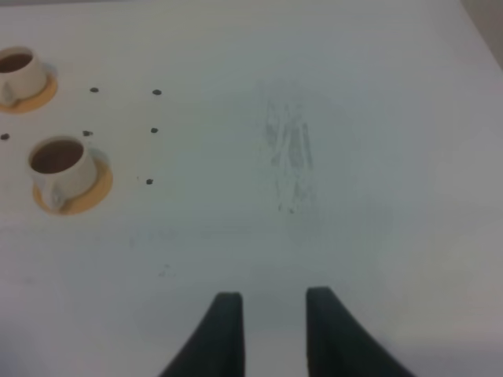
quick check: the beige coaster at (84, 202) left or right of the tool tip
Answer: left
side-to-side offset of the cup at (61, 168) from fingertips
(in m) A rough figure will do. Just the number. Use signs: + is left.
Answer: +0.18
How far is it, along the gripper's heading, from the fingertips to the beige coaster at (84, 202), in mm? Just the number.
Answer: 308
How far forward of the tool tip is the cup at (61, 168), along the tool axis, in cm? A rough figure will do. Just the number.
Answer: 32
